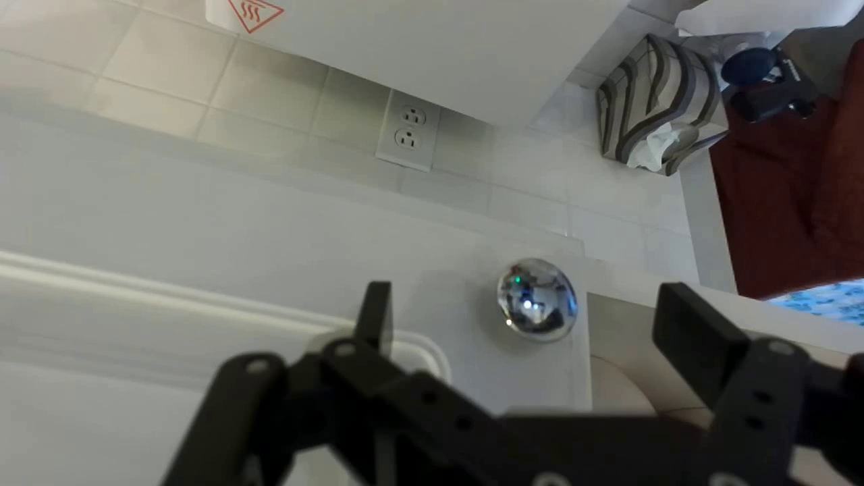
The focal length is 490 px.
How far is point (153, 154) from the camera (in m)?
0.182
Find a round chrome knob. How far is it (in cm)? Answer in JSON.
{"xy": [537, 300], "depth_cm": 18.6}
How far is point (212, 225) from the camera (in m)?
0.175
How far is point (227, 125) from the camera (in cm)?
55.8
